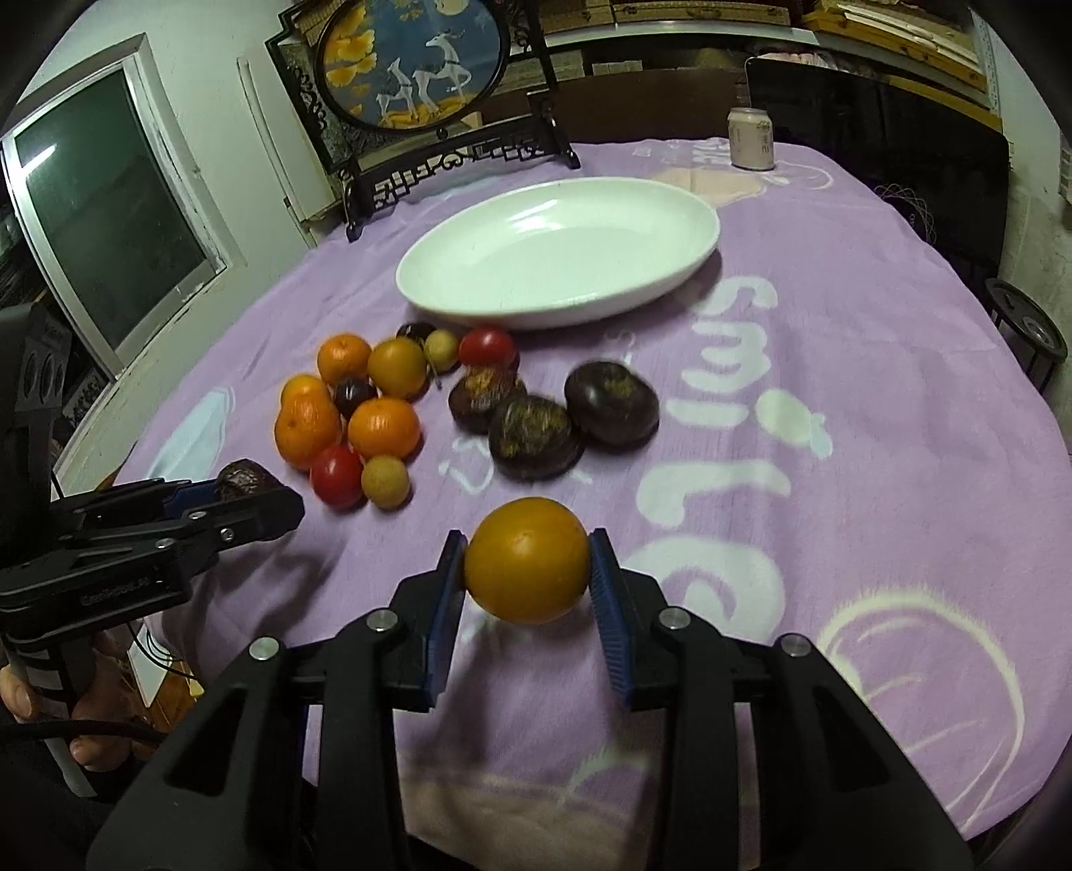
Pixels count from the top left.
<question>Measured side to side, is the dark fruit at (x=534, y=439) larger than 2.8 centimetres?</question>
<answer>Yes.</answer>
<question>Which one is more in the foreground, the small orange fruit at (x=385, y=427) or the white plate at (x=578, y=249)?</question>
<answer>The small orange fruit.</answer>
